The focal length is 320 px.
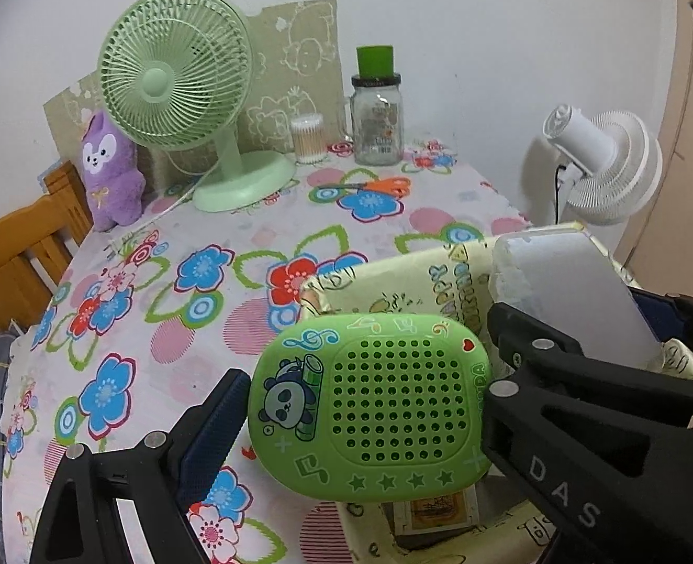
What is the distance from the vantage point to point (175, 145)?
34.6cm

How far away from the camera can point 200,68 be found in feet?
0.861

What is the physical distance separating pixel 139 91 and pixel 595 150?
0.763 metres

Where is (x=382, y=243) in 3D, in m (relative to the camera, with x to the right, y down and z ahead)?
(0.038, -0.040, 0.338)

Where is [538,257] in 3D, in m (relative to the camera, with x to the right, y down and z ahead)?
(0.081, -0.011, 0.118)

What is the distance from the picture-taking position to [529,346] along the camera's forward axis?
86 millimetres

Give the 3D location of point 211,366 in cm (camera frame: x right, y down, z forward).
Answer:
(-11.7, 7.1, 25.3)

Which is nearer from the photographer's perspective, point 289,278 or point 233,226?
point 289,278

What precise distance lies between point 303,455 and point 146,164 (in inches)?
24.58

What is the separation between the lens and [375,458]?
0.304ft

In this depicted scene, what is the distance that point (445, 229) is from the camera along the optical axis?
1.136ft

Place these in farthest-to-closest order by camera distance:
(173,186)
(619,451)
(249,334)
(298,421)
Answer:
(173,186), (249,334), (298,421), (619,451)

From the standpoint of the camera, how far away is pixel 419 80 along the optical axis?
0.516 metres

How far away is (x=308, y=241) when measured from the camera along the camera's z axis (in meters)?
0.356

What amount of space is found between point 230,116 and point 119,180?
0.260 metres

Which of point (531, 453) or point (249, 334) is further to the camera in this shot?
point (249, 334)

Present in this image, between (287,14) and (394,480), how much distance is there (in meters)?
0.604

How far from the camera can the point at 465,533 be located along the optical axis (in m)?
0.117

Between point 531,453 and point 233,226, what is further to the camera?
point 233,226

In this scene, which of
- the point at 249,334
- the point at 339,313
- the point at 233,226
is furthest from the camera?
the point at 233,226

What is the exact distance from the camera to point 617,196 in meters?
0.445

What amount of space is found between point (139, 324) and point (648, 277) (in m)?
1.452

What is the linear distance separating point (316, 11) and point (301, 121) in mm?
208
